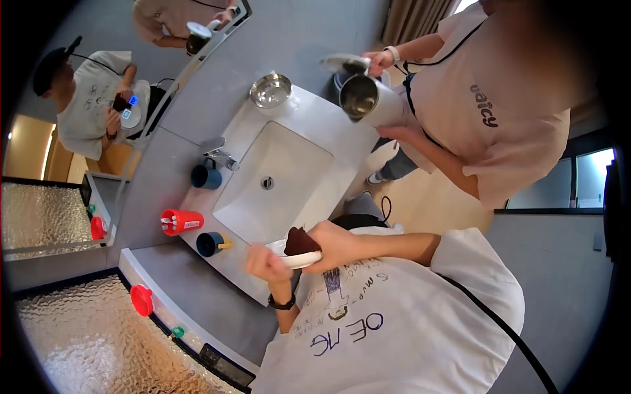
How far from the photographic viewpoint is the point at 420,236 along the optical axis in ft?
1.221

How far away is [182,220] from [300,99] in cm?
61.0

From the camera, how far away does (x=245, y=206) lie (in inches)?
34.68

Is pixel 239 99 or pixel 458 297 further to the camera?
pixel 239 99

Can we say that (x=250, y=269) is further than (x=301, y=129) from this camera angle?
No

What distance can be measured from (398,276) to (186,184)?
28.77 inches

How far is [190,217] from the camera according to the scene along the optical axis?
652 millimetres

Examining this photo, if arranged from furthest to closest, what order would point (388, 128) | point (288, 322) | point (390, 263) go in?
point (388, 128), point (288, 322), point (390, 263)

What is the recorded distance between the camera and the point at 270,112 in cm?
71.1

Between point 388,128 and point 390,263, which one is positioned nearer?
point 390,263

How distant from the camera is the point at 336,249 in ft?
1.193

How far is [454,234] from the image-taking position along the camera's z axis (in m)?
0.328

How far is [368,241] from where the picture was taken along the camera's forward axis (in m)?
0.371

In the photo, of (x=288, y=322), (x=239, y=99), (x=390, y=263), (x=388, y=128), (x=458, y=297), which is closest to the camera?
(x=458, y=297)

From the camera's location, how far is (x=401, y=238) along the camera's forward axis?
0.372m

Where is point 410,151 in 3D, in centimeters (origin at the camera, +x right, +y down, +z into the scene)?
(38.6, -22.2, 68.3)

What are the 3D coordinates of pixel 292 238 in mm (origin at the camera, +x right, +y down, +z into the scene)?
(-32, 53, 371)

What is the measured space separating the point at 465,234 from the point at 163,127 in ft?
2.512

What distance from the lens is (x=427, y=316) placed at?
18.8 centimetres

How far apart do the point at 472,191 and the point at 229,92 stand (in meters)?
0.816

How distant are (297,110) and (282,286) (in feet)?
2.001

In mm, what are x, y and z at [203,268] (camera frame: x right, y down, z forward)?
(-427, 236, 708)

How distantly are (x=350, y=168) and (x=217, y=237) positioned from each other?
524 mm
